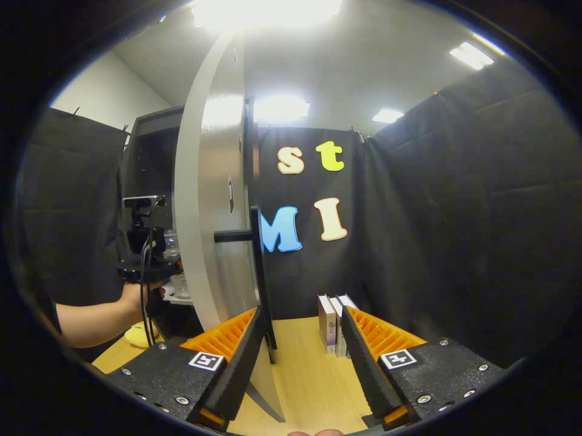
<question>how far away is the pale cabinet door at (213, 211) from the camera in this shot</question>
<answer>Approximately 13.4 centimeters.</answer>
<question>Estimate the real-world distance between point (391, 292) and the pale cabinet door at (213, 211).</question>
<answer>Approximately 103.8 centimeters.</answer>
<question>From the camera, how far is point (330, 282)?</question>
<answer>Approximately 102.2 centimeters.</answer>
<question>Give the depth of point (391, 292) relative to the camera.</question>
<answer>Approximately 85.7 centimeters.</answer>
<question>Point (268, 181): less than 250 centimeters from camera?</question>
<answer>Yes.</answer>
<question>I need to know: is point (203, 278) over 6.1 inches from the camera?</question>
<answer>No.</answer>
